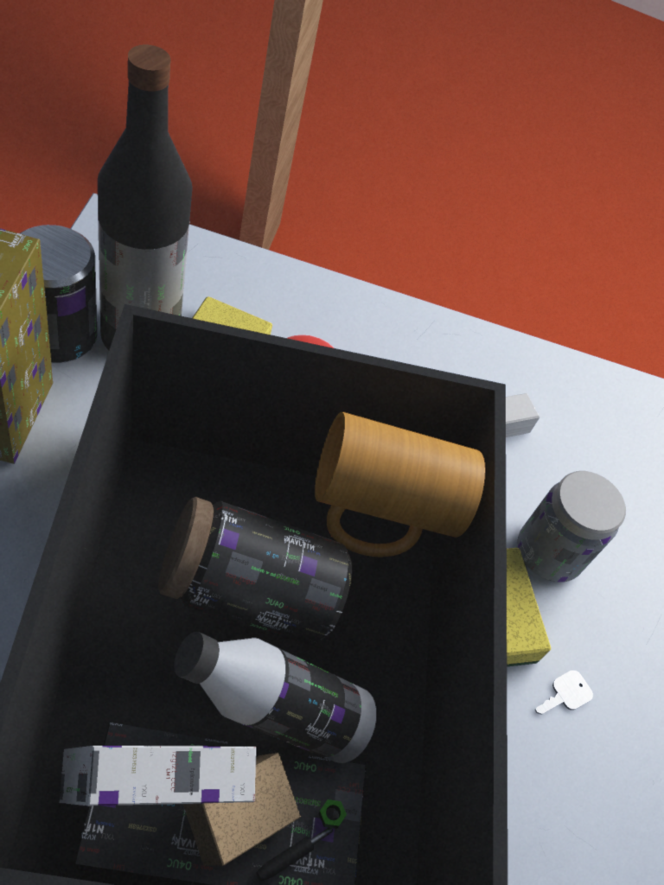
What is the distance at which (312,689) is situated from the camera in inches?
24.19

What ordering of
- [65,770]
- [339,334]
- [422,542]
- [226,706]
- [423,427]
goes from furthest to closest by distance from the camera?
1. [339,334]
2. [422,542]
3. [423,427]
4. [226,706]
5. [65,770]

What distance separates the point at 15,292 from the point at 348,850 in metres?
0.461

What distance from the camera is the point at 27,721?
58.4 cm

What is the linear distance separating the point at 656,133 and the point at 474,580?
8.918 ft

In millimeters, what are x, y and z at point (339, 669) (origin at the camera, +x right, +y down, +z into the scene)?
(6, 183, 741)

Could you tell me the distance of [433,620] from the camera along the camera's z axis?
0.766 m

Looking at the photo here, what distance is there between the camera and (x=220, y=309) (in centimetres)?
90.2

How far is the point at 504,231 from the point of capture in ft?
8.381

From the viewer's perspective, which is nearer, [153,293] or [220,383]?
[220,383]

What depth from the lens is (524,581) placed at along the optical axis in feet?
2.584

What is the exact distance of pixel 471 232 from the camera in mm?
2524

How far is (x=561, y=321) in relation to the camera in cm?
239.5

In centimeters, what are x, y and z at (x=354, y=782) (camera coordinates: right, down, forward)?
(1.6, 24.1, 65.1)

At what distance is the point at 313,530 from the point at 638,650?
304 mm

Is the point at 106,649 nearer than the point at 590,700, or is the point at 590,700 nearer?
the point at 106,649

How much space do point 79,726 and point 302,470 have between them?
0.290 m
